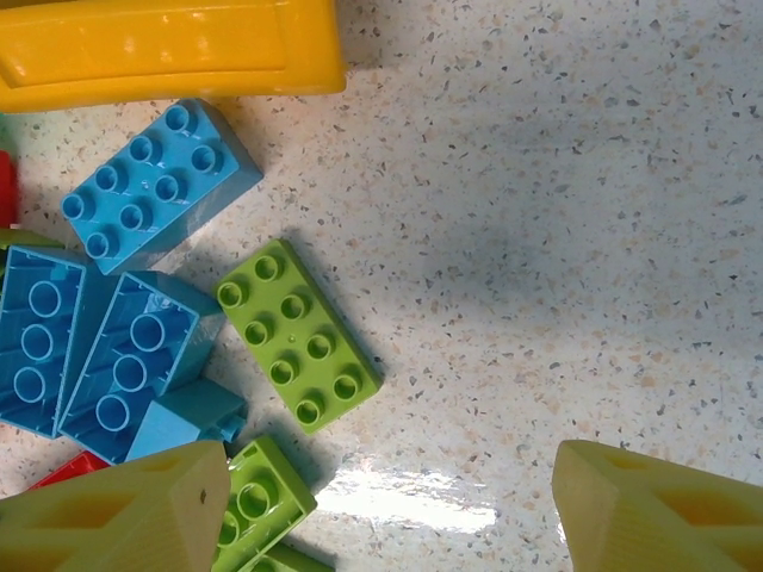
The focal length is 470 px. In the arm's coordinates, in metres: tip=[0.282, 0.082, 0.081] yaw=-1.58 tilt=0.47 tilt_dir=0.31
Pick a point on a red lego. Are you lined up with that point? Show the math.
Red lego: at (86, 461)
Where the gripper would land: (421, 385)
Offset right in the image ~ -0.119 m
Offset up in the image ~ -0.028 m
Image right, in the arm's axes = (cos(yaw), sin(yaw)) = (cos(-1.58), sin(-1.58)) = (-0.009, -1.000)
Image up, in the arm's axes = (-sin(yaw), cos(yaw)) = (1.000, -0.009)
Move = offset right * image right + offset up * image up = -0.119 * (-0.009, -1.000) + (-0.028) * (1.000, -0.009) = (-0.027, 0.119) m
New position = tip + move = (0.282, 0.082) + (-0.027, 0.119) = (0.255, 0.201) m
Length of the move = sqrt((-0.027)**2 + 0.119**2) = 0.122 m
Lined up (within 0.02 m)? 0.122 >= 0.02, so no
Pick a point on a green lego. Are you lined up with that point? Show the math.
Green lego: at (271, 298)
Where the gripper would land: (421, 385)
Offset right in the image ~ -0.050 m
Offset up in the image ~ 0.031 m
Image right, in the arm's axes = (cos(yaw), sin(yaw)) = (cos(-1.58), sin(-1.58)) = (-0.009, -1.000)
Image up, in the arm's axes = (-sin(yaw), cos(yaw)) = (1.000, -0.009)
Move = offset right * image right + offset up * image up = -0.050 * (-0.009, -1.000) + 0.031 * (1.000, -0.009) = (0.031, 0.050) m
New position = tip + move = (0.282, 0.082) + (0.031, 0.050) = (0.313, 0.132) m
Length of the move = sqrt(0.031**2 + 0.050**2) = 0.059 m
Lined up (within 0.02 m)? 0.059 >= 0.02, so no
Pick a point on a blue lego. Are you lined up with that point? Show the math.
Blue lego: at (186, 167)
Where the gripper would land: (421, 385)
Offset right in the image ~ -0.076 m
Offset up in the image ~ 0.074 m
Image right, in the arm's axes = (cos(yaw), sin(yaw)) = (cos(-1.58), sin(-1.58)) = (-0.009, -1.000)
Image up, in the arm's axes = (-sin(yaw), cos(yaw)) = (1.000, -0.009)
Move = offset right * image right + offset up * image up = -0.076 * (-0.009, -1.000) + 0.074 * (1.000, -0.009) = (0.075, 0.075) m
New position = tip + move = (0.282, 0.082) + (0.075, 0.075) = (0.357, 0.157) m
Length of the move = sqrt(0.075**2 + 0.075**2) = 0.106 m
Lined up (within 0.02 m)? 0.106 >= 0.02, so no
